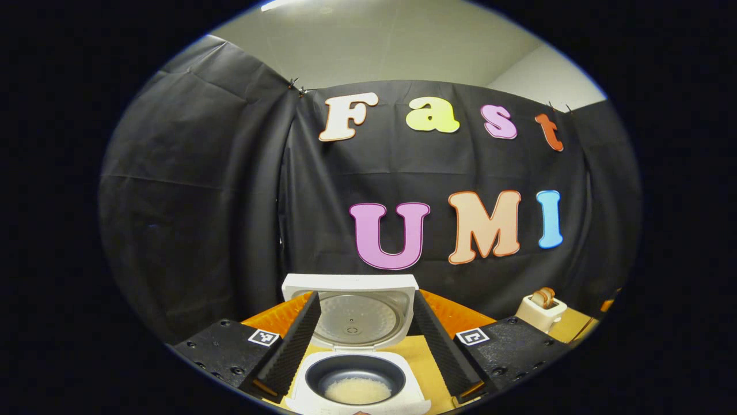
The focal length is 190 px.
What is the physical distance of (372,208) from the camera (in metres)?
0.748

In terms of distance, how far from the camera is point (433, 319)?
9.5 cm

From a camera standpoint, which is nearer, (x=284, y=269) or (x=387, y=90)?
(x=284, y=269)

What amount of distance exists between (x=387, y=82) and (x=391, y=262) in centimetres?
107.4

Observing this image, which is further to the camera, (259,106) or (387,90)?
(387,90)

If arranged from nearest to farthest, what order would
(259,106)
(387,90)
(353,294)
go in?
1. (353,294)
2. (259,106)
3. (387,90)

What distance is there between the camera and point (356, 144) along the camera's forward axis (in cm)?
79.4

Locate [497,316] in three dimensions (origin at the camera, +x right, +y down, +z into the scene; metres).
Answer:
(0.630, 0.591, 0.586)

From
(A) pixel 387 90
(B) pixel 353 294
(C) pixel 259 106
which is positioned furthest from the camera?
(A) pixel 387 90

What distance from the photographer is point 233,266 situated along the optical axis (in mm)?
484

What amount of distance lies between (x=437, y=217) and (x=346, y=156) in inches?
19.36

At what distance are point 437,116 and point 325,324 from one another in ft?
3.167

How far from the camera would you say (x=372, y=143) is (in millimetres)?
776

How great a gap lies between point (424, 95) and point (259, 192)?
956 millimetres

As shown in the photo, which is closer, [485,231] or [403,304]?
[403,304]

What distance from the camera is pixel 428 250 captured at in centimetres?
68.5

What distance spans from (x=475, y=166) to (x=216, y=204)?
100.4 centimetres

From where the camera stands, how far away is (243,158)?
1.832 feet

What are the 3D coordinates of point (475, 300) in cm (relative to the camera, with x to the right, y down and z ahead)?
(47.3, 45.6, 62.6)

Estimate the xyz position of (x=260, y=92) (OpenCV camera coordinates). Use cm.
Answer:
(-49.6, -61.2, 56.6)

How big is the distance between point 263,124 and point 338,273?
0.809 metres

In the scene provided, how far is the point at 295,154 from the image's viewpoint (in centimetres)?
77.4

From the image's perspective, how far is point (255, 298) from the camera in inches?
20.71
